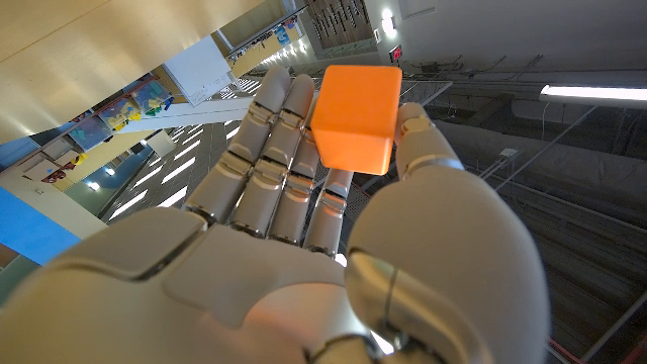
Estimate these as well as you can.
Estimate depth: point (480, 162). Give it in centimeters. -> Looks like 289.1cm.
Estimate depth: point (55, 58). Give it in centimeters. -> Looks like 41.4cm.
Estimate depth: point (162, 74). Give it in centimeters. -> Looks like 407.6cm.
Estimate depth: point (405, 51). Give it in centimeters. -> Looks like 498.5cm.
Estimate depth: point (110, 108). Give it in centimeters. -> Looks like 364.6cm.
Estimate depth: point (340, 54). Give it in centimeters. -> Looks like 698.1cm.
